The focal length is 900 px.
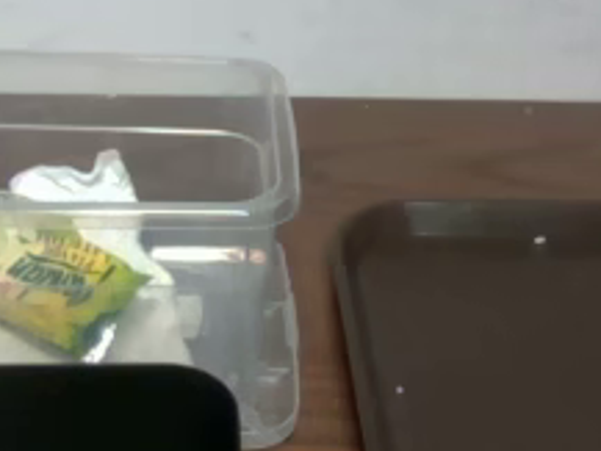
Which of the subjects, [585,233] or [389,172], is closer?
[585,233]

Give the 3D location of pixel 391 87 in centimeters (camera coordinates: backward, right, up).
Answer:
(-63.1, 6.4, 9.7)

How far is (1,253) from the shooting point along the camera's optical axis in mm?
296

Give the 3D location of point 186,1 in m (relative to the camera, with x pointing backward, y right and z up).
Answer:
(-0.591, -0.074, 0.147)

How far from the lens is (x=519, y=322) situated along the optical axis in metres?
0.411

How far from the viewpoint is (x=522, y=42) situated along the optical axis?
622 millimetres

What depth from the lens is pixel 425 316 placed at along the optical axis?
16.19 inches

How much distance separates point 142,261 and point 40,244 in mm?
34

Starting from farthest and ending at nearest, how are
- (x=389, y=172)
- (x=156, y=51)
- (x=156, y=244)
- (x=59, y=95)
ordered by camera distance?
(x=156, y=51) → (x=389, y=172) → (x=59, y=95) → (x=156, y=244)

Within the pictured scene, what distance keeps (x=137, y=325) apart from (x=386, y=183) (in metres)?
0.237

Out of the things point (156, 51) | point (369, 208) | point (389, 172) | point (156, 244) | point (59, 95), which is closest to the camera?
point (156, 244)

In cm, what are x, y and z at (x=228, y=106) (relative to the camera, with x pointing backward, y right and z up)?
(-39.3, -3.1, 5.2)

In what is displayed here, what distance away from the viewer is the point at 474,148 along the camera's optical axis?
0.573 metres

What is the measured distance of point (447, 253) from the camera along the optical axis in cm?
46.0

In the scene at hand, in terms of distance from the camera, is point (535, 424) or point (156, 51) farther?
point (156, 51)

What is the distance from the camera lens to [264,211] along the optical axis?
0.286 metres

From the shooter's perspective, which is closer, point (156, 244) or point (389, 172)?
point (156, 244)

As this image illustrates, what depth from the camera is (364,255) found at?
454mm

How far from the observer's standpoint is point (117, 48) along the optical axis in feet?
1.978

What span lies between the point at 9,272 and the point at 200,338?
71 millimetres

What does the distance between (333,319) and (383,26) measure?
271mm

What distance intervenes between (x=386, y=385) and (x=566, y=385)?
0.248 feet

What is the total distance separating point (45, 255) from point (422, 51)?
0.385 metres
